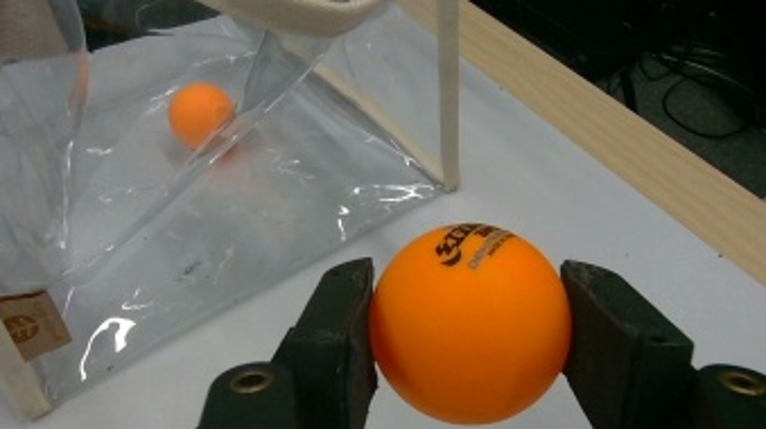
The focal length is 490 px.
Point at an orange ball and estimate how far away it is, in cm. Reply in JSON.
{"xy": [202, 107], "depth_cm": 29.5}
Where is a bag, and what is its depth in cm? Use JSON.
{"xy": [125, 229], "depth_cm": 27.7}
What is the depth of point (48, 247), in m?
0.238
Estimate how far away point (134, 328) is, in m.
0.243
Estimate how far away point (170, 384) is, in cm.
22.8
